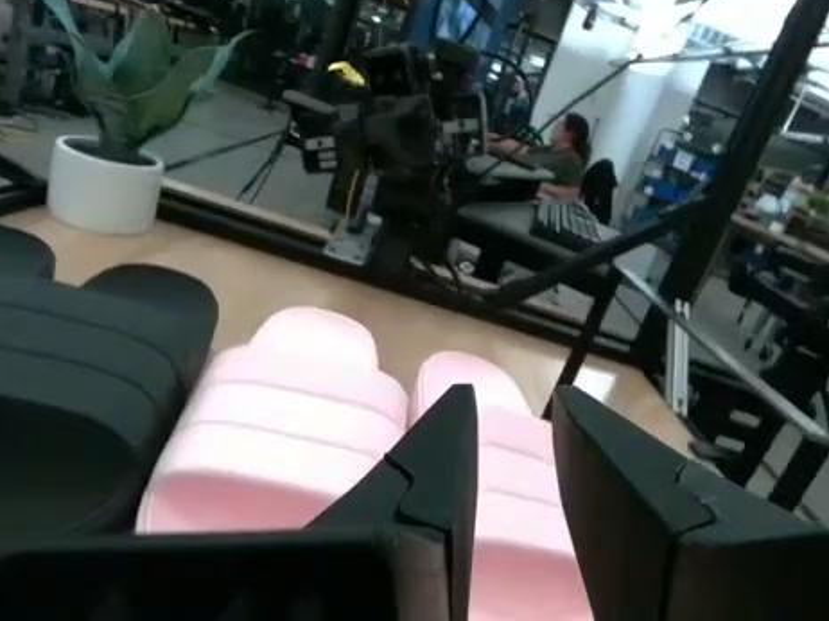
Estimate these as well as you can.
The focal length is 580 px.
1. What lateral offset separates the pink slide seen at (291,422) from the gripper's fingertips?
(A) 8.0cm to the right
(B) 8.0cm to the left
B
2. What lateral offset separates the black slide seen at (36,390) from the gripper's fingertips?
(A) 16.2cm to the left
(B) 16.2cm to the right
A
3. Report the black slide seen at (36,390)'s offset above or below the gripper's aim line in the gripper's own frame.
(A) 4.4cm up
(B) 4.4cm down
B
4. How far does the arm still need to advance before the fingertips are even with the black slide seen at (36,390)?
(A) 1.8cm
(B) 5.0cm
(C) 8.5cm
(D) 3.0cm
C
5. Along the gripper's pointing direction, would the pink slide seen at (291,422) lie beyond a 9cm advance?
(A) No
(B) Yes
B
